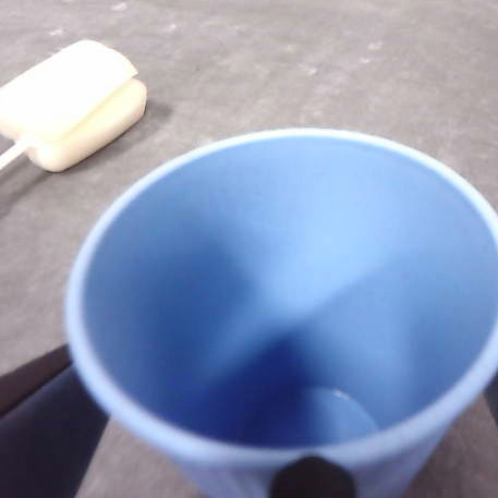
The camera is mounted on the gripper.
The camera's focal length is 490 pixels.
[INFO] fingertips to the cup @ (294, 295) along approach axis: 19 mm
